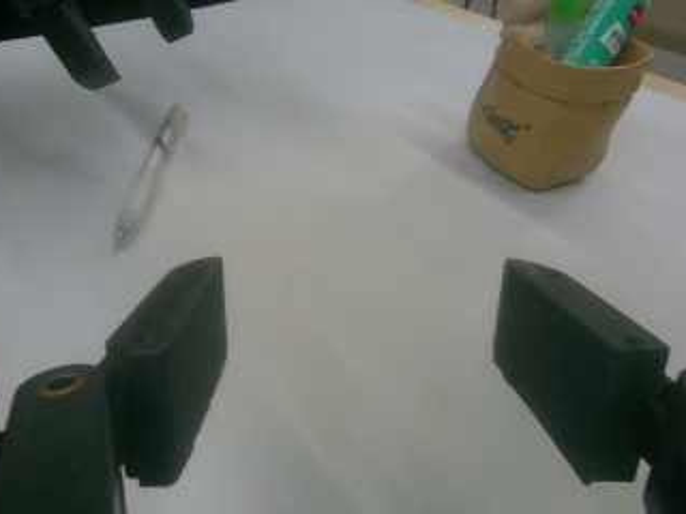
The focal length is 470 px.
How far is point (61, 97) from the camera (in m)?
0.352
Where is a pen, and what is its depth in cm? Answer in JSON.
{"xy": [151, 176], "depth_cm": 27.4}
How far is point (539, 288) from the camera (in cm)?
8.5
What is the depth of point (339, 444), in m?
0.169
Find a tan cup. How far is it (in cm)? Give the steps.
Location: (554, 118)
Opposite edges: (490, 69), (612, 130)
Size in pixels = √((612 − 490)² + (130 − 69)²) = 136 px
Physical size ≈ 7.6 cm
Depth = focal length × physical size / size in pixels = 470 × 7.6 / 136 = 26.3 cm
